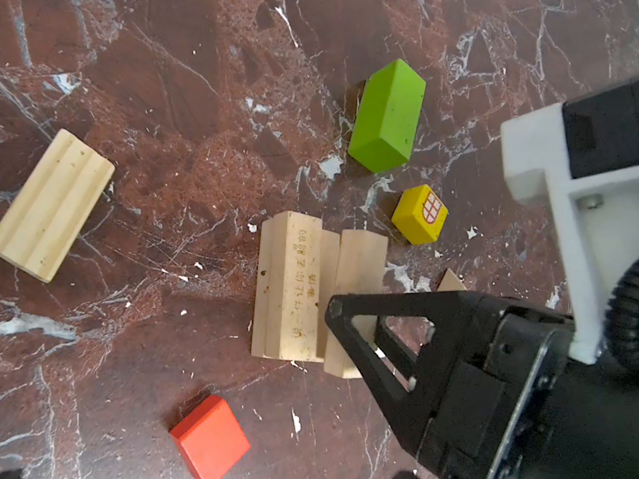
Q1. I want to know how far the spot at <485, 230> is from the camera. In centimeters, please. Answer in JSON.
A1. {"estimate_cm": 41.0}

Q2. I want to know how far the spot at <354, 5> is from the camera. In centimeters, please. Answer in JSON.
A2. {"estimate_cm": 33.3}

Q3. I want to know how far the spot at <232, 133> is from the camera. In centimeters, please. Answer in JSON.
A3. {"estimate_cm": 24.6}

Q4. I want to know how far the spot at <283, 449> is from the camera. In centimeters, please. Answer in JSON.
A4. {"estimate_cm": 24.2}

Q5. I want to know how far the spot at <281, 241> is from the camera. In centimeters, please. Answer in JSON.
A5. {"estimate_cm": 23.2}

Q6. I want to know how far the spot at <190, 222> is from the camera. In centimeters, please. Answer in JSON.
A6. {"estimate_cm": 22.0}

